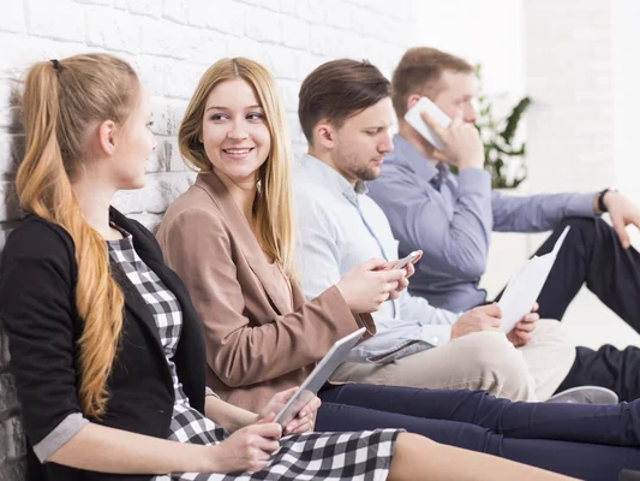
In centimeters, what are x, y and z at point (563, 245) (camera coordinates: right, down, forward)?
(77, 2, 299)

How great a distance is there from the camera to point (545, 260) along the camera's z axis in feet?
7.80

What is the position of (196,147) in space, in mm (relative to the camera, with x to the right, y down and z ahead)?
(-277, -209, 2113)

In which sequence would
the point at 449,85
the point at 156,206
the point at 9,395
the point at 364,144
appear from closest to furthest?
1. the point at 9,395
2. the point at 156,206
3. the point at 364,144
4. the point at 449,85

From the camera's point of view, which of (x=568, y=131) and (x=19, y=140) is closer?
(x=19, y=140)

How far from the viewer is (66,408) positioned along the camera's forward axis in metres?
1.41

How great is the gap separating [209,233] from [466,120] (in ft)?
5.03

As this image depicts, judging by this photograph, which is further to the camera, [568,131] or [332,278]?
[568,131]

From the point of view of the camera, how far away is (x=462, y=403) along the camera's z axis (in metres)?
2.00

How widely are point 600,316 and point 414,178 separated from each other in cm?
286

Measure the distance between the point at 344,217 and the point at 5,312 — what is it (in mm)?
1137

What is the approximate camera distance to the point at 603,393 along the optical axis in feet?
8.28

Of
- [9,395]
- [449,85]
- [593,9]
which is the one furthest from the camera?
[593,9]

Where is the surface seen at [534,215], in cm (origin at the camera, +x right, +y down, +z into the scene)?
(75, -9, 327)

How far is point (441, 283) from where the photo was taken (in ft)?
9.62

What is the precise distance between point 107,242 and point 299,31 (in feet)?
4.03

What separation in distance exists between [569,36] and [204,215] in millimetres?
4625

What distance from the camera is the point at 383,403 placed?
81.6 inches

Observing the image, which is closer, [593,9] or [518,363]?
[518,363]

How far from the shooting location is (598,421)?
182cm

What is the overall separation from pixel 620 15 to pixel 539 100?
2.39ft

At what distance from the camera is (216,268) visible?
1.91 metres

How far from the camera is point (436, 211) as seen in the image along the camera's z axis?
9.29 feet
